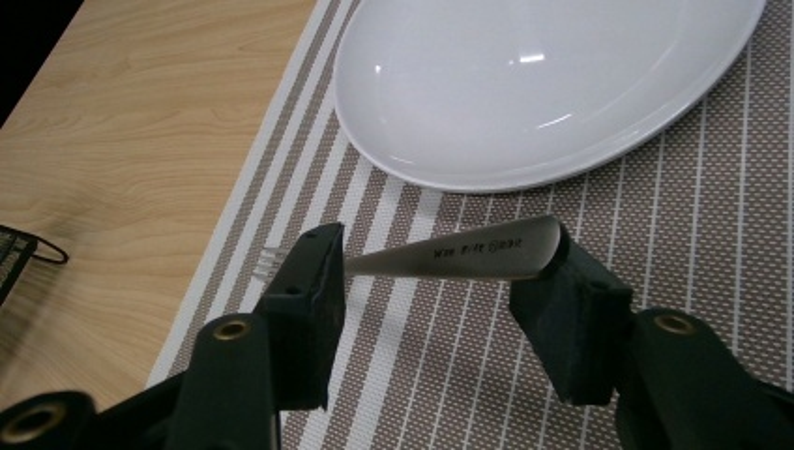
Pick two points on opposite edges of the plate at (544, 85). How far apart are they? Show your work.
Actual span ≈ 17.0 cm
Opposite edges: (334, 96), (701, 96)
Apparent span = 701 − 334 = 367 px
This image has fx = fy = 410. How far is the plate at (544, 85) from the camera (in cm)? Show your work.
Depth = focal length × actual span / apparent span = 410 × 17.0 / 367 = 19.0 cm
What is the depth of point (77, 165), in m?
0.388
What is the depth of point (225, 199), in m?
0.271
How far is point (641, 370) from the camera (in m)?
0.062
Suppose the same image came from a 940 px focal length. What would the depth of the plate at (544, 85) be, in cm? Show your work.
Depth = focal length × actual span / apparent span = 940 × 17.0 / 367 = 43.5 cm
